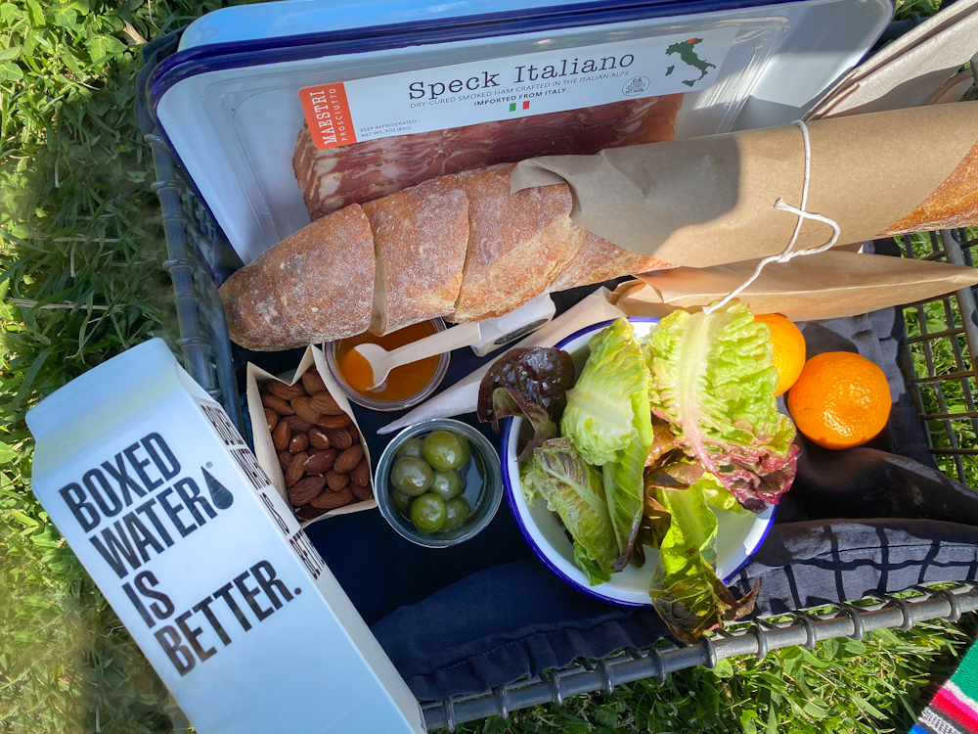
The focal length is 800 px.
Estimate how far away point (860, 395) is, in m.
0.473
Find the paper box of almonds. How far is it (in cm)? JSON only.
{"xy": [310, 440], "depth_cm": 45.8}
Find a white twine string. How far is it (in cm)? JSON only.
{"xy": [797, 229], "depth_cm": 41.9}
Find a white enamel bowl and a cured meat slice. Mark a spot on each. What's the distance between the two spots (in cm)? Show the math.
White enamel bowl: at (558, 542), depth: about 43.0 cm
Cured meat slice: at (471, 150), depth: about 43.8 cm
Offset in the image plane: about 21.9 cm
Depth offset = 43.8 - 43.0 = 0.8 cm
Straight-line distance = sqrt(offset in the image plane^2 + depth offset^2) = sqrt(21.9^2 + 0.8^2) = 21.9 cm
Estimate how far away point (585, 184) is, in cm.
40.7
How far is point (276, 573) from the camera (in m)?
0.301
